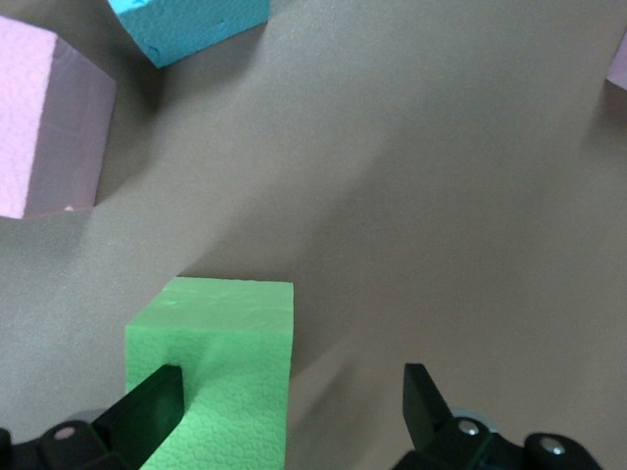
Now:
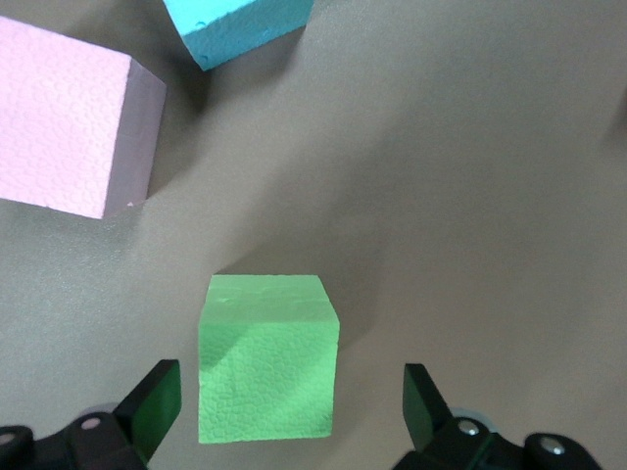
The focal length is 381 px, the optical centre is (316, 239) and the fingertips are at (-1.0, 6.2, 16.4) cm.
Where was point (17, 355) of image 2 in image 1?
out of view
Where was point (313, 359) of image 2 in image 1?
[260, 377]
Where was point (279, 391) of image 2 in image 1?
[220, 413]
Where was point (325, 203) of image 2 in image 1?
[293, 209]
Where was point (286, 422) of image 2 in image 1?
[228, 453]
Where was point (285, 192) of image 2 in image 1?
[249, 198]
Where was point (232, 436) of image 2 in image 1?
[164, 464]
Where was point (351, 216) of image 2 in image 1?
[321, 223]
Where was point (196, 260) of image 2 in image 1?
[150, 274]
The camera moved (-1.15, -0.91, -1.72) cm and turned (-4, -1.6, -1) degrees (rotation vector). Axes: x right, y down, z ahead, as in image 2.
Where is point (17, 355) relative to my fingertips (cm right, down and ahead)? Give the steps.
In image 1: out of view, so can't triangulate
Estimated depth ≈ 20.6 cm
Right of the camera ≈ -16.4 cm
Down from the camera ≈ 6.4 cm
From the fingertips = (right, down, depth) - fingertips = (-16.4, 6.4, 20.6) - (-1.0, 6.2, 16.4) = (-15.4, 0.2, 4.2) cm
Would the fingertips close on that exact spot? no
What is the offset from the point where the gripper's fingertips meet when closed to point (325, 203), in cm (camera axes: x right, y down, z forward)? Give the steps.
In image 1: (293, 209)
Lens distortion: small
Corrected for the turn = (293, 209) rotated by (4, 1.6, 1) degrees = (304, 182)
Disparity in x = 304 - 325 = -21 px
Pixels from centre = 304 - 316 = -12 px
Depth = (focal length · move right - pixels from centre · move ahead) / disparity = (381 · (-1.15) - (-12) · (-1.72)) / (-21) = (-438.15 - 20.64) / (-21) = -458.79 / (-21) = 21.8 cm
Right of the camera = (x - centre x) · depth / focal length = (325 - 316) · 21.8 / 381 = 0.5 cm
Down from the camera = (y - centre y) · depth / focal length = (203 - 239) · 21.8 / 381 = -2.1 cm
From the fingertips = (right, down, depth) - fingertips = (0.5, -2.1, 21.8) - (-1.0, 6.2, 16.4) = (1.5, -8.3, 5.4) cm
Would the fingertips close on that exact spot? no
